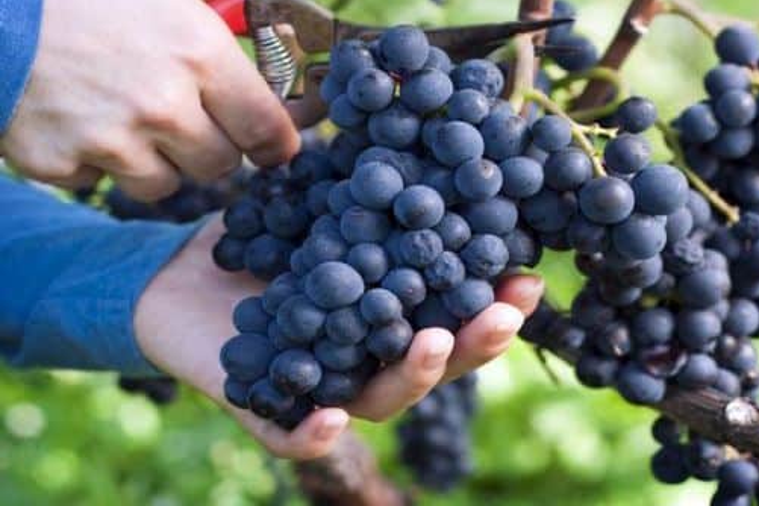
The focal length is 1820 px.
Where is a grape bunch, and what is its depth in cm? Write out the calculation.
Pixel: (418, 217)
Opposite edges: (223, 349), (641, 99)
Span in pixels = √((641 - 223)² + (349 - 99)²) = 487 px
Physical span ≈ 18.2 cm
Depth = focal length · physical span / span in pixels = 1820 · 18.2 / 487 = 68.0 cm
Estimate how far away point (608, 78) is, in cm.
78.7
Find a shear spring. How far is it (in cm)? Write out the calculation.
Pixel: (274, 61)
Opposite edges: (261, 28), (287, 96)
Span in pixels = √((287 - 261)² + (96 - 28)²) = 73 px
Physical span ≈ 3.2 cm
Depth = focal length · physical span / span in pixels = 1820 · 3.2 / 73 = 79.8 cm
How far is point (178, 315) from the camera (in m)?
0.798
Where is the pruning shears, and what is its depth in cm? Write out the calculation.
Pixel: (332, 29)
Opposite edges: (226, 23), (568, 20)
Span in pixels = √((568 - 226)² + (23 - 20)²) = 342 px
Physical span ≈ 14.8 cm
Depth = focal length · physical span / span in pixels = 1820 · 14.8 / 342 = 78.8 cm
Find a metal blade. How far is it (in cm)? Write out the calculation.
Pixel: (459, 34)
Opposite edges: (335, 34), (571, 21)
Span in pixels = √((571 - 335)² + (34 - 21)²) = 236 px
Physical span ≈ 10.0 cm
Depth = focal length · physical span / span in pixels = 1820 · 10.0 / 236 = 77.1 cm
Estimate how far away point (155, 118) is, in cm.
74.4
